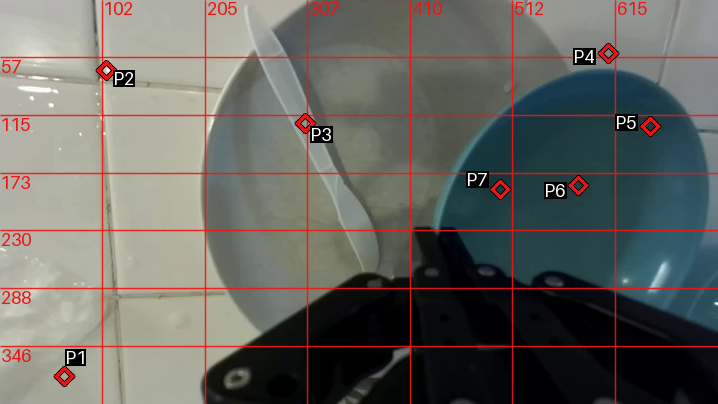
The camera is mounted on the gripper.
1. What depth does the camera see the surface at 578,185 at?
21.1 centimeters
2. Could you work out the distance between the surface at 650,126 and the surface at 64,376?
32.9 centimeters
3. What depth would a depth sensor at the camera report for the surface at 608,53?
26.2 centimeters
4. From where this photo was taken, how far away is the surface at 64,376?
22.7 centimeters
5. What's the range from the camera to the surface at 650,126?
19.5 centimeters
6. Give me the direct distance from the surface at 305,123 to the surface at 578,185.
14.1 centimeters
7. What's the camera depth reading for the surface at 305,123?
19.7 centimeters
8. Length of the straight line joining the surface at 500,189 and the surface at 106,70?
19.5 centimeters
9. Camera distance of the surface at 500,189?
19.9 centimeters
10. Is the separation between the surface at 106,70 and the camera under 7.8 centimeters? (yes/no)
no
